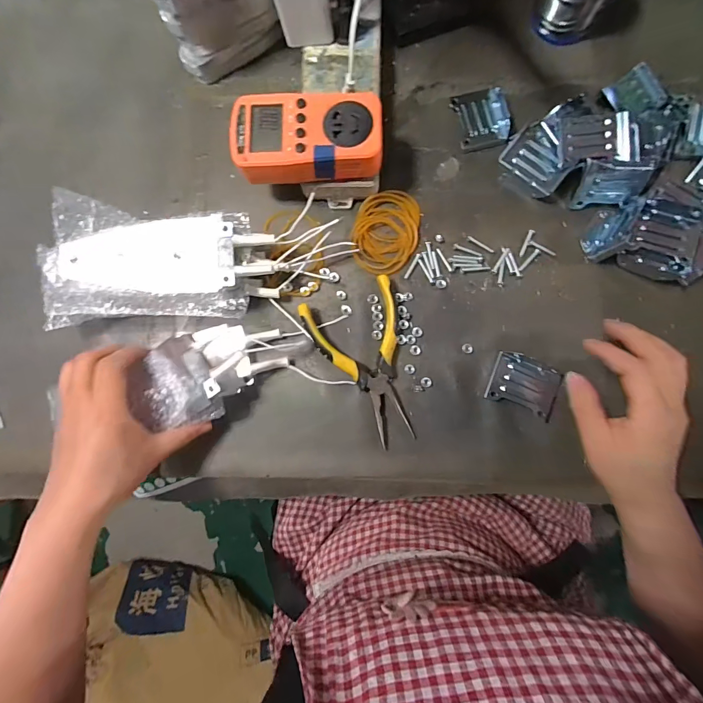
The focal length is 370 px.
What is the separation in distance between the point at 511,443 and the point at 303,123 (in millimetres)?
335

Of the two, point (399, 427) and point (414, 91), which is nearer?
point (399, 427)

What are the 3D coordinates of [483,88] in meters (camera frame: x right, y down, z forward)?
(0.135, -0.270, 0.379)

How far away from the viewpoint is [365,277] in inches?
14.21

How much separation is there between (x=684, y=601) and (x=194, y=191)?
1.812 ft

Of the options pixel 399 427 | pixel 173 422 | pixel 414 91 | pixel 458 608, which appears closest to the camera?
pixel 458 608

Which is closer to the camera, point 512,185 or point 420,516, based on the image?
point 512,185

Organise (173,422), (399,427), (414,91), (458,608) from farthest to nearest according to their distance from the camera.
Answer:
(414,91) → (399,427) → (173,422) → (458,608)

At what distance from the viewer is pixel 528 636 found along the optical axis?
23.5 centimetres

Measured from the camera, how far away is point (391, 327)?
0.344 metres

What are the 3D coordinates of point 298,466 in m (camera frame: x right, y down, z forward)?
(-0.049, 0.107, 0.343)

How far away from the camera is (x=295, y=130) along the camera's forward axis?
31.1cm

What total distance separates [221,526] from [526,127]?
1172mm

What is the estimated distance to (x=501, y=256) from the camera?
0.358 meters

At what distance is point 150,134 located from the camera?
0.396m

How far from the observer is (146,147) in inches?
15.55

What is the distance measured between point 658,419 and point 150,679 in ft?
3.747

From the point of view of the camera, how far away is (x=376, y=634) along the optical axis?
0.239 metres

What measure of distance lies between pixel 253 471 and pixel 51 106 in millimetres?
447

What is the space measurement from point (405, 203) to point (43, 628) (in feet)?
1.414

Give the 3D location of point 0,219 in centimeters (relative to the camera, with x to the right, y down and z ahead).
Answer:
(-37.5, -14.2, 39.5)

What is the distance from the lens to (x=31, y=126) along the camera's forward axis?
1.310ft

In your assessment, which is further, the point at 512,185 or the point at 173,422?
the point at 512,185
